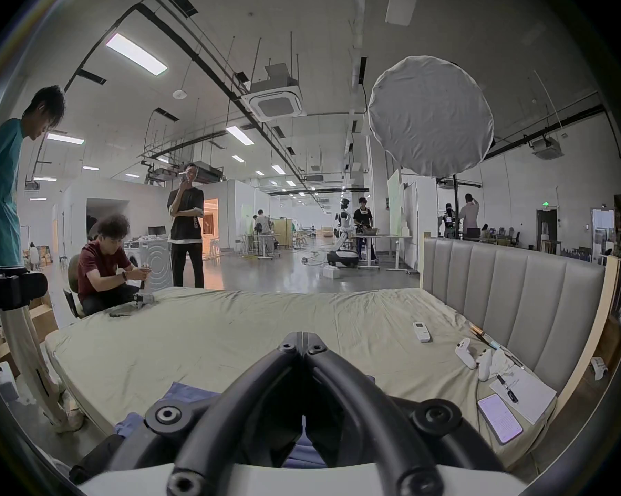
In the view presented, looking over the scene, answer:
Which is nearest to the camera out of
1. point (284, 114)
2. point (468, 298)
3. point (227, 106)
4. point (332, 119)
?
point (468, 298)

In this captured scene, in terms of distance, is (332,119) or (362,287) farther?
(332,119)

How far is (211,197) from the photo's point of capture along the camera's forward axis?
7230 millimetres

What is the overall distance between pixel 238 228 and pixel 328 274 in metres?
4.978

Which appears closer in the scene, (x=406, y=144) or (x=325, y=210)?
(x=406, y=144)

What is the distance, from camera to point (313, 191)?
7.623 meters

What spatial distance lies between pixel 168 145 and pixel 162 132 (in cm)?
66.6

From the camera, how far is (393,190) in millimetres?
4253

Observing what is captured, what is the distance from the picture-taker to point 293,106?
10.050ft

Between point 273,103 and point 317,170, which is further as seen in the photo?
point 317,170

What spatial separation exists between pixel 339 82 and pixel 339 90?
39.5 cm

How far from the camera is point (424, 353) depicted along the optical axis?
1.735 feet

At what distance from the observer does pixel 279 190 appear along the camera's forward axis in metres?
7.881

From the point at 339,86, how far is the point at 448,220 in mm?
4913

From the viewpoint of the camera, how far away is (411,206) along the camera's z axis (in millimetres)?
3678

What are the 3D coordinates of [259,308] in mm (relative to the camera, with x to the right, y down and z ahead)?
(-272, 324, 991)

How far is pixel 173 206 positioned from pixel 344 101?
6.219 meters

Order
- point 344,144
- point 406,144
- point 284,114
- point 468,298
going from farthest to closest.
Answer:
point 344,144
point 284,114
point 406,144
point 468,298

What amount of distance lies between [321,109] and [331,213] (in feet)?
13.165

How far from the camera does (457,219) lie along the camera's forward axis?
1.280 meters

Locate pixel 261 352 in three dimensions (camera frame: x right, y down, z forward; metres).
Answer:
(-0.166, 0.361, 0.600)

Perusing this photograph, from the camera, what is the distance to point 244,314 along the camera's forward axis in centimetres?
90.8

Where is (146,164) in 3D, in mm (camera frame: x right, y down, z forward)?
(-6136, -3201, 5164)
